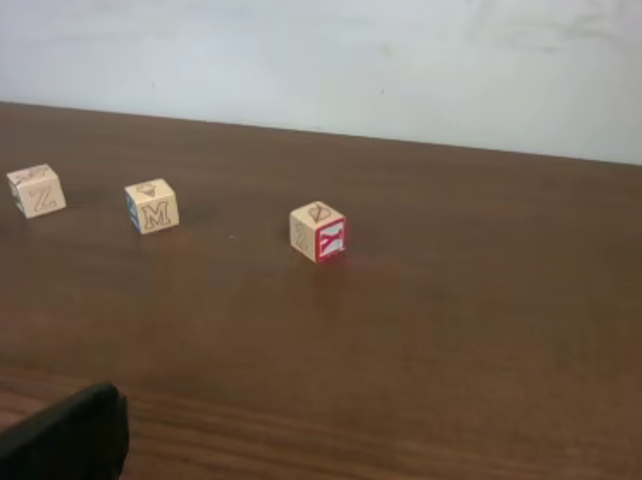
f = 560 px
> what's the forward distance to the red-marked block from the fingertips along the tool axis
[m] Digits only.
0.29
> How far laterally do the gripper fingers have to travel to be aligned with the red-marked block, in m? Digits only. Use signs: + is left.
0.06
